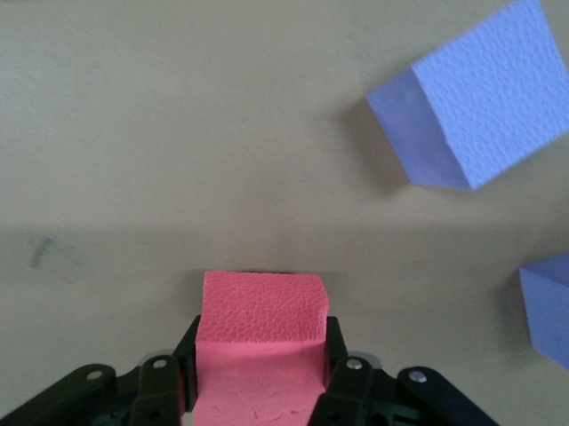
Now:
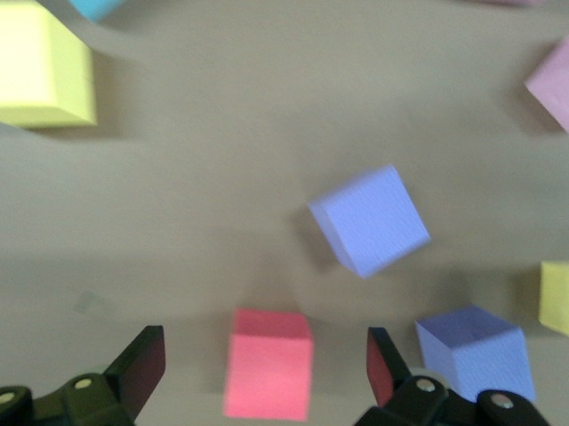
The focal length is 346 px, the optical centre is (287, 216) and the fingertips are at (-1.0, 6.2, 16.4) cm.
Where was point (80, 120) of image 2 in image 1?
out of view
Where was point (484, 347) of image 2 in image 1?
out of view
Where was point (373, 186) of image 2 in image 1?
[497, 27]
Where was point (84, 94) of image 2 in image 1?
out of view
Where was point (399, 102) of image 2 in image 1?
out of view
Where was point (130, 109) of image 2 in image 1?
out of view
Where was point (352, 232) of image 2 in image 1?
[461, 110]
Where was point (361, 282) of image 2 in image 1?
[442, 214]
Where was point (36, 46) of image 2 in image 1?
out of view
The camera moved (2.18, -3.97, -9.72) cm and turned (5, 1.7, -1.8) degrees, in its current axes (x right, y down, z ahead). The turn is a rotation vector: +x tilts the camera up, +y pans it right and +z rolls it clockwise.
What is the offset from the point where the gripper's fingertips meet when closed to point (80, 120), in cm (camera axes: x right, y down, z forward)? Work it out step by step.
Match in image 1: out of view, so can't triangulate
Depth ≈ 26.2 cm
Right of the camera ≈ -15.9 cm
Down from the camera ≈ -7.4 cm
Offset = (right, down, depth) - fingertips = (-15.9, -7.4, 26.2) - (-1.0, 6.2, 16.4) = (-14.9, -13.6, 9.8) cm
Between the fingers? no
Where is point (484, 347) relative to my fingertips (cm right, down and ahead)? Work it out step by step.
Match in image 1: out of view, so can't triangulate
Depth ≈ 25.7 cm
Right of the camera ≈ 14.9 cm
Down from the camera ≈ 9.9 cm
Offset = (right, down, depth) - fingertips = (14.9, 9.9, 25.7) - (-1.0, 6.2, 16.4) = (15.9, 3.7, 9.3) cm
Between the fingers? no
